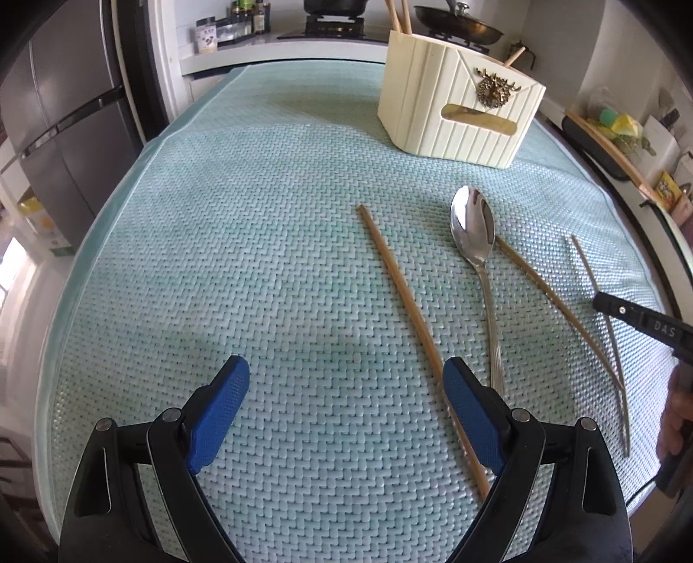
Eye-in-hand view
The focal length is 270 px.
[request] Compute the depth difference, pixel column 261, row 92 minus pixel column 473, row 454. [metres]
[reply] 0.228
[request] Pixel column 535, row 318 and pixel column 191, row 321: distance in metres?
[reply] 0.230
[request] How far would I have to move to get from pixel column 278, row 168 to pixel column 261, row 92 in a straight line in metres?
[reply] 0.254
